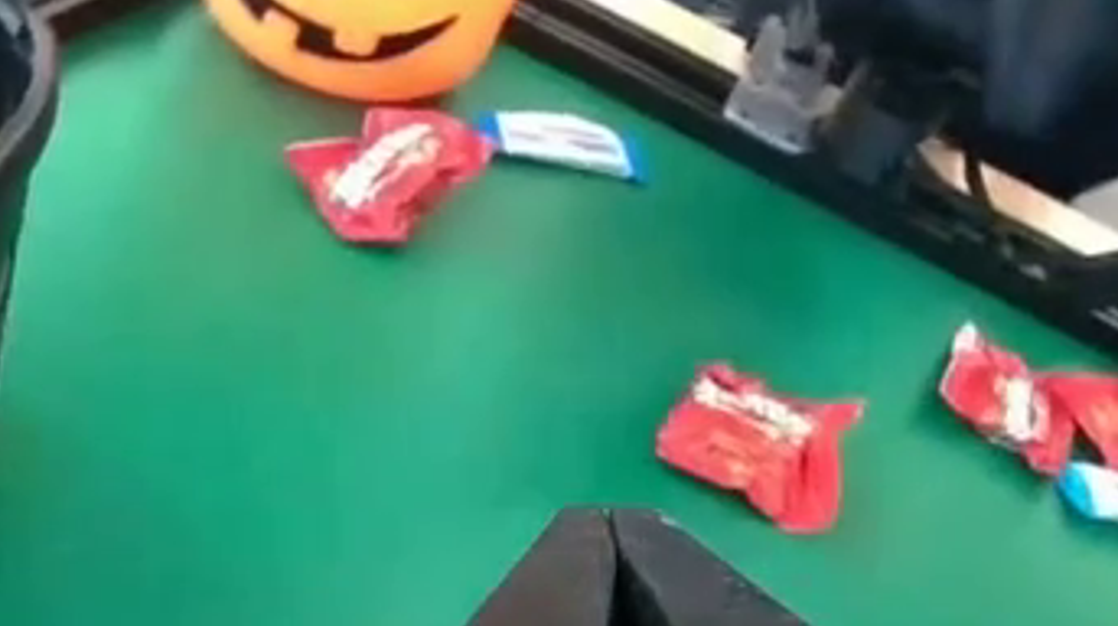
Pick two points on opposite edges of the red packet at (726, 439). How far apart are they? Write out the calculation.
True span ≈ 7.2 cm
Edges: (665, 422), (837, 470)
Span in pixels = √((837 - 665)² + (470 - 422)²) = 179 px
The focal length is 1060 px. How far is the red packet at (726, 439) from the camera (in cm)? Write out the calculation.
Depth = focal length · true span / span in pixels = 1060 · 7.2 / 179 = 42.6 cm
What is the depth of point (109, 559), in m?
0.31
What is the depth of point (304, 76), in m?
0.49
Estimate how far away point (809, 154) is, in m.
0.60
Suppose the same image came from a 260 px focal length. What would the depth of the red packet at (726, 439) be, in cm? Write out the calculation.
Depth = focal length · true span / span in pixels = 260 · 7.2 / 179 = 10.5 cm
